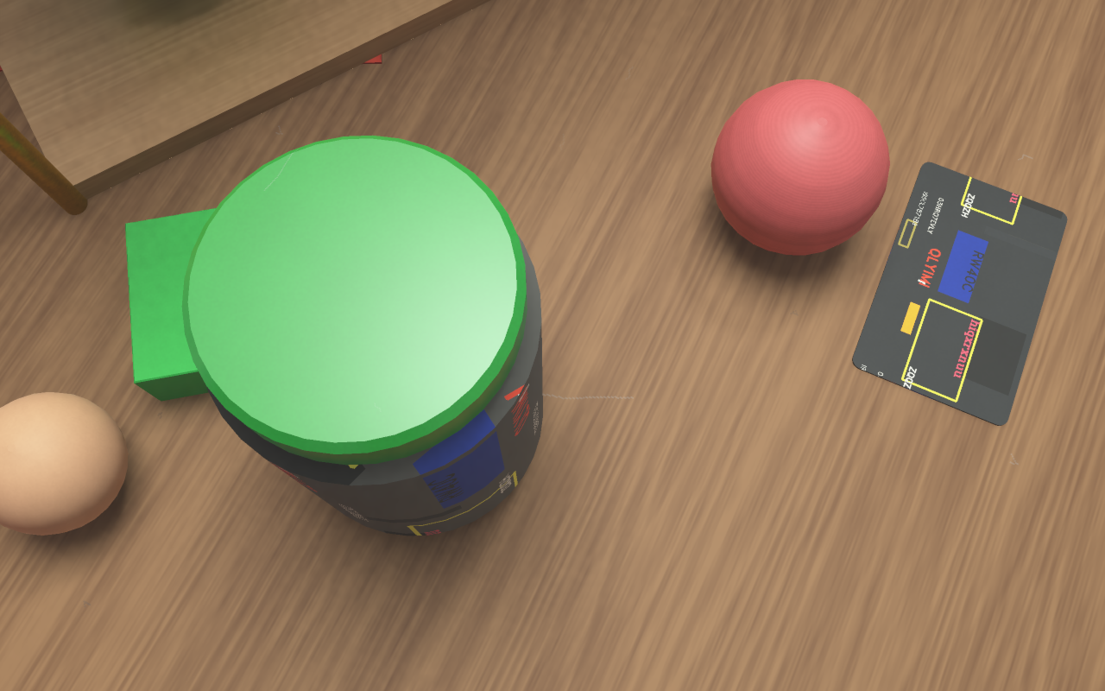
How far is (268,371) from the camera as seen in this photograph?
193mm

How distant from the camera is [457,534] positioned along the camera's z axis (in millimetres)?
296

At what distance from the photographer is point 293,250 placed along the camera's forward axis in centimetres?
20.1

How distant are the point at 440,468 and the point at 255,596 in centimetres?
11.7

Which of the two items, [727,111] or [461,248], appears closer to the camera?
[461,248]

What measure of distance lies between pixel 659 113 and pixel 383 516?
184 millimetres

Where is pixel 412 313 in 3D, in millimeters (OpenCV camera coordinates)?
(-30, -7, 197)

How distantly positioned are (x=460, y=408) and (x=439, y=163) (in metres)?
0.057

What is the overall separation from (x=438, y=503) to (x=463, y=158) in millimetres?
146

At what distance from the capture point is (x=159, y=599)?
289mm

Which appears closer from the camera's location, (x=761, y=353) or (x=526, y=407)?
(x=526, y=407)

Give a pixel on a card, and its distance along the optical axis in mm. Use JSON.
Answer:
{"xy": [962, 293], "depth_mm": 323}

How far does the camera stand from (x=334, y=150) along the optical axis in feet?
0.686

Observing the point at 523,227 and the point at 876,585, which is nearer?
the point at 876,585

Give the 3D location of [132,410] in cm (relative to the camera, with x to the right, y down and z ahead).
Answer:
(-13.9, 2.2, 30.9)

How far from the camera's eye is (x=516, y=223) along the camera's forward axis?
0.331 m

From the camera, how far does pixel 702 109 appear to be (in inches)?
13.65

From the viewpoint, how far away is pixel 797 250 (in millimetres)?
301
